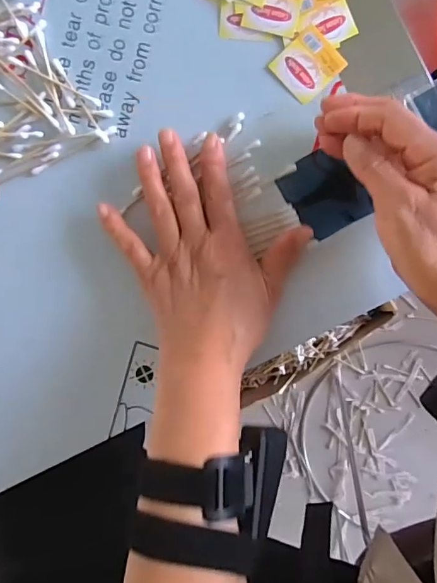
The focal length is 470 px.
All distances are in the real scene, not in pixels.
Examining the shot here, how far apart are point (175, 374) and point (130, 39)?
0.24m

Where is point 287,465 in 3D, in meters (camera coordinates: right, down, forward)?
(0.128, 0.306, 0.874)

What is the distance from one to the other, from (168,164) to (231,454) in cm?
19.8

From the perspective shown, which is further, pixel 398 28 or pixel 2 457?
pixel 2 457

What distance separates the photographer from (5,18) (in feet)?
1.14

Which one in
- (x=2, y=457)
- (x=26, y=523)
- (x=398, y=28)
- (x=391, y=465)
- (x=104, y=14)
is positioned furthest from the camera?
(x=391, y=465)

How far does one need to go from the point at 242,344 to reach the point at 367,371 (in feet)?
1.79

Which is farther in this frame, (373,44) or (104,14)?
(104,14)

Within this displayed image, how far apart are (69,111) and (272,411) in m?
0.65

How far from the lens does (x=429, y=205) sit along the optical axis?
24.4cm

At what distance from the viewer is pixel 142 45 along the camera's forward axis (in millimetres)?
340

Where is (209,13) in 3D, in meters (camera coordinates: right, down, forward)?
(-0.006, -0.202, 0.324)

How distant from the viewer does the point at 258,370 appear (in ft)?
2.74

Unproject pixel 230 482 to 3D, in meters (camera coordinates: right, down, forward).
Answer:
(0.009, 0.113, 0.301)

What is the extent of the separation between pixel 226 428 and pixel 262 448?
0.04m

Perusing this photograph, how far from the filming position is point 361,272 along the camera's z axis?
0.35 metres

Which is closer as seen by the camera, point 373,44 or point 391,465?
point 373,44

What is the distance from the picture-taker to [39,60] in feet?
1.16

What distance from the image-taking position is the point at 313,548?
16.07 inches

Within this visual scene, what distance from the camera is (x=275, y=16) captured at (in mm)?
315

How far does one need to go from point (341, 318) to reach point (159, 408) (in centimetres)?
14.9

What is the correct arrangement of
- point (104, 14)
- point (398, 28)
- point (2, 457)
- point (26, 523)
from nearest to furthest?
point (398, 28), point (104, 14), point (26, 523), point (2, 457)

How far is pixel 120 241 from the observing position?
346 mm
